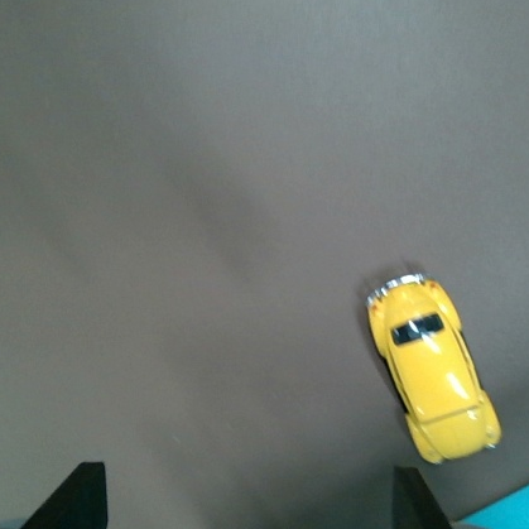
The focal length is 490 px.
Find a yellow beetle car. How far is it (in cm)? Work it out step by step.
Location: (452, 422)
Endpoints: (397, 277), (464, 454)
Size in the image = √((464 − 397)² + (454 − 277)²) = 189 px
Real size ≈ 10.4 cm
Depth = focal length × real size ÷ size in the image = 490 × 10.4 ÷ 189 = 27.0 cm
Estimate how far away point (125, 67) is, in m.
0.267
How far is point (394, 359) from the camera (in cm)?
26.0
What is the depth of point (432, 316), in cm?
25.3
